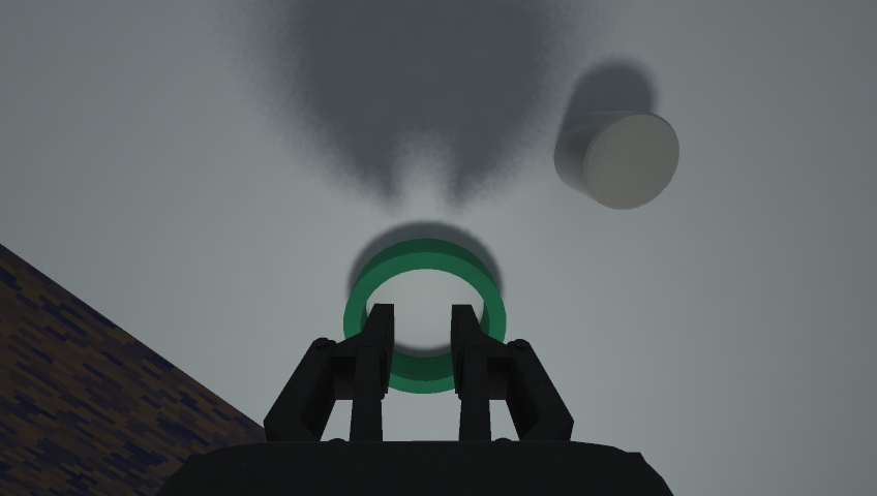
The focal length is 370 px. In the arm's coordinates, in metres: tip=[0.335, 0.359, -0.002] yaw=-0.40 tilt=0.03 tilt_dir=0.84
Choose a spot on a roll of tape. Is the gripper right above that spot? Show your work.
Roll of tape: at (419, 257)
Going straight down, the gripper lands at: (422, 253)
Gap right in the image ~ -0.002 m
Gap up in the image ~ 0.007 m
Image right, in the arm's axes = (cos(yaw), sin(yaw)) = (cos(-0.40), sin(-0.40)) = (0.921, -0.389)
Image up, in the arm's axes = (-sin(yaw), cos(yaw)) = (0.389, 0.921)
Move = gap right * image right + gap up * image up = -0.002 * (0.921, -0.389) + 0.007 * (0.389, 0.921) = (0.001, 0.007) m
Target = tip + move = (0.335, 0.359) + (0.001, 0.007) = (0.336, 0.366) m
Length of the move = sqrt(0.001**2 + 0.007**2) = 0.007 m
Lined up (within 0.02 m)? 0.007 < 0.02, so yes
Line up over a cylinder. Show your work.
Cylinder: at (617, 157)
Going straight down, the gripper lands at: (422, 253)
Gap right in the image ~ 0.088 m
Gap up in the image ~ 0.064 m
Image right, in the arm's axes = (cos(yaw), sin(yaw)) = (cos(-0.40), sin(-0.40)) = (0.921, -0.389)
Image up, in the arm's axes = (-sin(yaw), cos(yaw)) = (0.389, 0.921)
Move = gap right * image right + gap up * image up = 0.088 * (0.921, -0.389) + 0.064 * (0.389, 0.921) = (0.106, 0.025) m
Target = tip + move = (0.335, 0.359) + (0.106, 0.025) = (0.441, 0.384) m
Length of the move = sqrt(0.106**2 + 0.025**2) = 0.109 m
Lined up before moving (within 0.02 m)? 0.109 >= 0.02, so no
